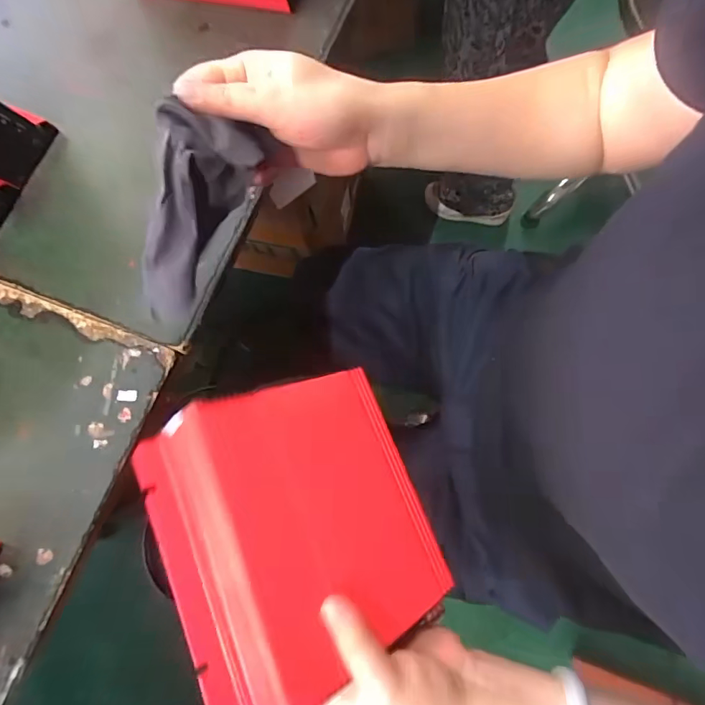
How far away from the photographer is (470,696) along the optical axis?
25.8cm

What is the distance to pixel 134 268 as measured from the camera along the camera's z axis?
0.378m

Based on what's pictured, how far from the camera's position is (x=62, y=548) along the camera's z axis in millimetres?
326

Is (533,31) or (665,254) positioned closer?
(665,254)

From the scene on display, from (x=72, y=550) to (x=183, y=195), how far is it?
27.0 centimetres

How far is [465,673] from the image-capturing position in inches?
10.72

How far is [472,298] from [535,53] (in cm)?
48.6

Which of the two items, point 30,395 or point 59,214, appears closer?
point 30,395

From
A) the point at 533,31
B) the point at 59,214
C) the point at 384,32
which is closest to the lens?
the point at 59,214

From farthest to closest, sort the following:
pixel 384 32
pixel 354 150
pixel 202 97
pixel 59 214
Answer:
pixel 384 32 → pixel 59 214 → pixel 354 150 → pixel 202 97

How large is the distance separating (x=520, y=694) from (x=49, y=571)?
33.3 cm

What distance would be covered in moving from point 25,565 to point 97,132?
0.370m

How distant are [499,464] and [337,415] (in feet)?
0.482

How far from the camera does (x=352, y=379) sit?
0.331m

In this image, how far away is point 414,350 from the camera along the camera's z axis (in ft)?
1.913

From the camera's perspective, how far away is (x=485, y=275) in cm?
49.1

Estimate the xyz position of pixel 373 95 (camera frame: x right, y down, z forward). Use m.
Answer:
(0.013, -0.158, 0.271)

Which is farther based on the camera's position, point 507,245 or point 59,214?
point 507,245

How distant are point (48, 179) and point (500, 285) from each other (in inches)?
17.69

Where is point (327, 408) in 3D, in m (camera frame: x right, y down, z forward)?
(-0.018, 0.040, 0.313)

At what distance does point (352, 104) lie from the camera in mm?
260

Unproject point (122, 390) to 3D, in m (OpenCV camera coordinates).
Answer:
(-0.185, 0.031, 0.354)

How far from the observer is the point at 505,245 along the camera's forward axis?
1061mm
